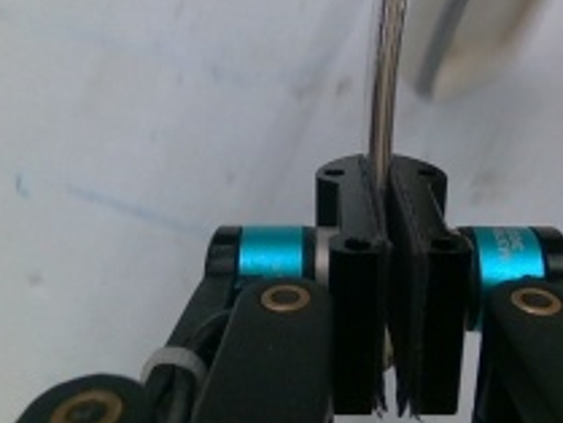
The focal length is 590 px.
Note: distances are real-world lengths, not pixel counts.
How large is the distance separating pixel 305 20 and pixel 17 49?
0.356 ft

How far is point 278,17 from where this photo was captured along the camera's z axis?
0.200 meters

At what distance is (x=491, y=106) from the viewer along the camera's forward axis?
0.592 ft

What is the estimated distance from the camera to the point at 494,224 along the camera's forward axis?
0.175 metres

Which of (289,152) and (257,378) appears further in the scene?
(289,152)

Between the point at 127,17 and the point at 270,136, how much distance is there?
0.071 meters

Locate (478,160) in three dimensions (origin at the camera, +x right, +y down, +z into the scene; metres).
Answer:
(0.062, -0.016, 0.179)

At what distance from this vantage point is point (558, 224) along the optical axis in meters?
0.171

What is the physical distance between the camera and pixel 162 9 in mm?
210

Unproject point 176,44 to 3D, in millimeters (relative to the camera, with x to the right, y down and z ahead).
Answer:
(-37, -59, 207)

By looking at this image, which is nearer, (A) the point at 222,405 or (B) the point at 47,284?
(A) the point at 222,405

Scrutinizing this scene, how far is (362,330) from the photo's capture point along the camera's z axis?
0.247 ft

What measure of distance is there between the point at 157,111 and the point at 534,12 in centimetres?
13.1

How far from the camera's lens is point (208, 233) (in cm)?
19.4

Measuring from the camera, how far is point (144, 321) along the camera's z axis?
195mm

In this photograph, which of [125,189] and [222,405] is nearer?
[222,405]

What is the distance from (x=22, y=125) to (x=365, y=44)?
125 mm
